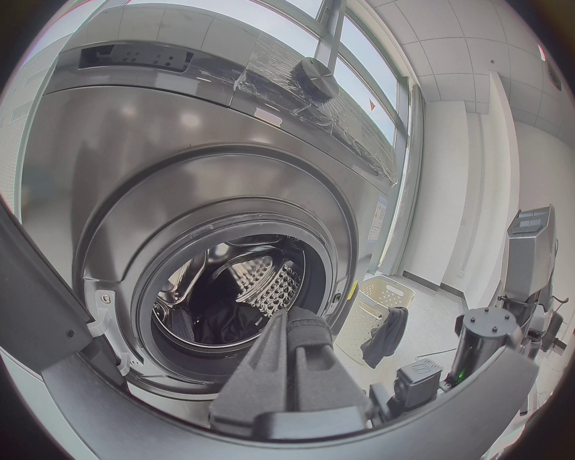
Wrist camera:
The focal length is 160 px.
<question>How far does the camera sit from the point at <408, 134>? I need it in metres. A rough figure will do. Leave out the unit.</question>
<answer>1.63</answer>
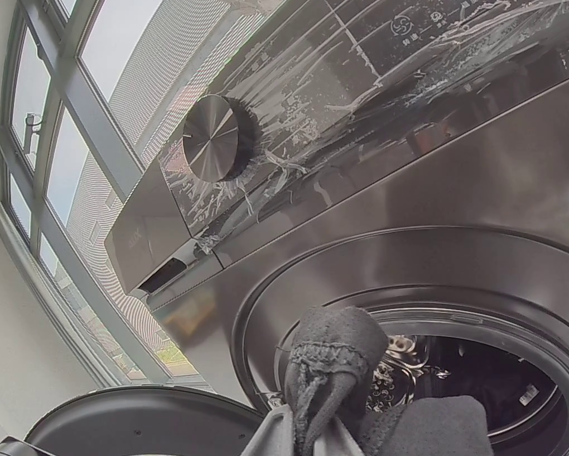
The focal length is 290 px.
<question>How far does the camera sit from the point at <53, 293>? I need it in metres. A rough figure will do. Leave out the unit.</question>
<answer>2.82</answer>
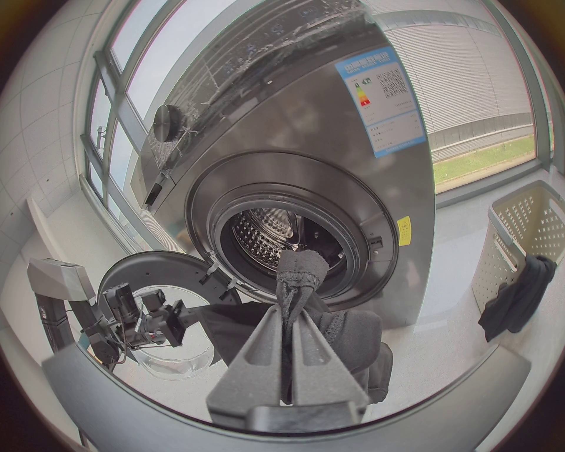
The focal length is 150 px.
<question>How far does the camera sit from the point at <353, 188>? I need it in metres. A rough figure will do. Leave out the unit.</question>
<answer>0.18</answer>
